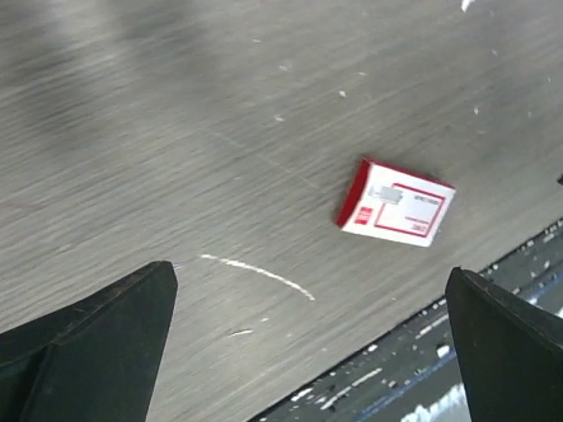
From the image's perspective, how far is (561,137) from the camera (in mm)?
330

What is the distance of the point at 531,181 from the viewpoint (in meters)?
0.335

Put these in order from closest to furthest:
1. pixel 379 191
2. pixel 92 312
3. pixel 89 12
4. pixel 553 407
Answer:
pixel 553 407, pixel 92 312, pixel 89 12, pixel 379 191

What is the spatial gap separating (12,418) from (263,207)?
0.581 feet

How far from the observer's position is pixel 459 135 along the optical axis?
0.284 meters

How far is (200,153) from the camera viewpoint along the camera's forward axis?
21.7cm

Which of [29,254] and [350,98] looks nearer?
[29,254]

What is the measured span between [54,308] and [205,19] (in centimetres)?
13.5

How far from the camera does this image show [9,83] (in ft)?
0.574

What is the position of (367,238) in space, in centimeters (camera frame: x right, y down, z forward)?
(5.0, 1.6, 28.5)

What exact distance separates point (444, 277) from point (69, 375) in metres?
0.290

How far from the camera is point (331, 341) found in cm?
31.0

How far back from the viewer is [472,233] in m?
0.329

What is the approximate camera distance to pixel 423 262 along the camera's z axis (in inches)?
12.53

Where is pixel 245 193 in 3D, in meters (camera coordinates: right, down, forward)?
(-0.016, -0.008, 0.236)

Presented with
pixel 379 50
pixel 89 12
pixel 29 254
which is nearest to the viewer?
pixel 89 12

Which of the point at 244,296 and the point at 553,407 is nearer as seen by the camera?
the point at 553,407

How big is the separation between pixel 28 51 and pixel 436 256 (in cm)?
25.3

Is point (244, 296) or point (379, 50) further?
point (244, 296)

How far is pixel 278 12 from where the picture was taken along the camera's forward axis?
0.206 m

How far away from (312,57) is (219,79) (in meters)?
0.044

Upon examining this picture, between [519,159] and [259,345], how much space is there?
0.673ft

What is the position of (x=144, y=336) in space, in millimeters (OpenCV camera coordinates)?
(-34, 31, 125)
